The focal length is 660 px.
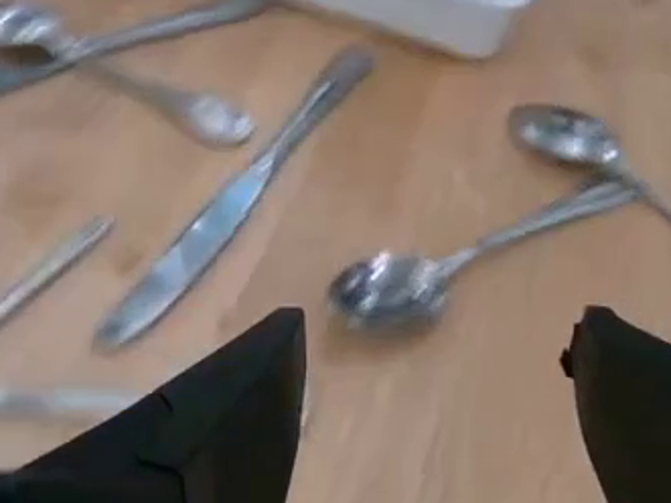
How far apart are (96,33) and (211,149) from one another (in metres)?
0.113

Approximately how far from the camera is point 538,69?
14.95 inches

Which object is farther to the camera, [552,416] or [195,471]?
[552,416]

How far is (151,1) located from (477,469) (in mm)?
321

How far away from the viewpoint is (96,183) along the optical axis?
12.47 inches

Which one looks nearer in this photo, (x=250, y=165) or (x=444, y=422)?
(x=444, y=422)

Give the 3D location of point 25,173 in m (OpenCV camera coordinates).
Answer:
(-0.145, -0.037, 0.319)

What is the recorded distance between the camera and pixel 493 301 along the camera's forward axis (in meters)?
0.289

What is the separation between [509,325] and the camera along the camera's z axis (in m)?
0.282

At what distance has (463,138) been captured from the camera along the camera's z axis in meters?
0.345

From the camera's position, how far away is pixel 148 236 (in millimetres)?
301

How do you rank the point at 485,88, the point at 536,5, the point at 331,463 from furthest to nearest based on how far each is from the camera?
the point at 536,5 → the point at 485,88 → the point at 331,463

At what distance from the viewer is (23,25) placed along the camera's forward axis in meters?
0.373

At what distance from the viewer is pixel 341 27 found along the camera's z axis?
39.3cm

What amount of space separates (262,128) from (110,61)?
9.7 cm

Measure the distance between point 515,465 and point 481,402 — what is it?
27 mm

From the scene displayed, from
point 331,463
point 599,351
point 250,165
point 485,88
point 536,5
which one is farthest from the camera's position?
point 536,5

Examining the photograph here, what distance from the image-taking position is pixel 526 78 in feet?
1.229

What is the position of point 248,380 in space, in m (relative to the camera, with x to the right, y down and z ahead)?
(-0.010, 0.015, 0.080)

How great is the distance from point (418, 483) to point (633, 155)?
0.702ft

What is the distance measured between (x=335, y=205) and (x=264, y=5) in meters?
0.158

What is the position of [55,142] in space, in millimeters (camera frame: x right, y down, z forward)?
(-136, -53, 331)

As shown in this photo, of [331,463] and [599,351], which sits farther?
[331,463]
